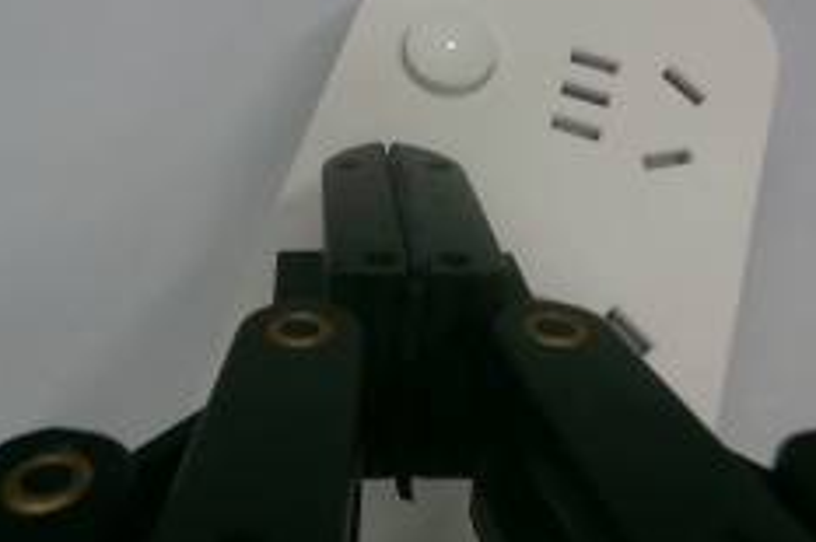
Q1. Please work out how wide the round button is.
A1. roughly 1.5 cm

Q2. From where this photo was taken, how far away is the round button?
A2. Maybe 12.2 cm.

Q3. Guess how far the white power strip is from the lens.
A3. I'd estimate 12.2 cm.

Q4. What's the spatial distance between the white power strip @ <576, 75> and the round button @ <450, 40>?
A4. Around 2.1 cm, point to point.

